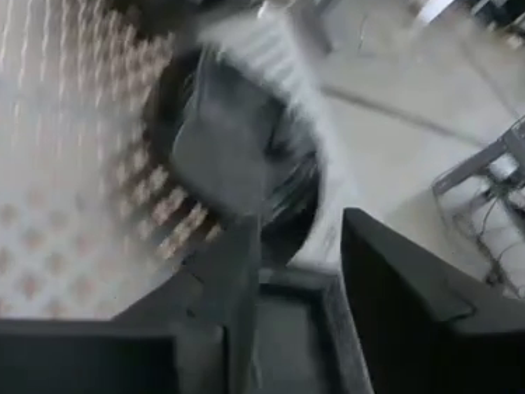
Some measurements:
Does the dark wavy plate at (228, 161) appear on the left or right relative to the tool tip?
left
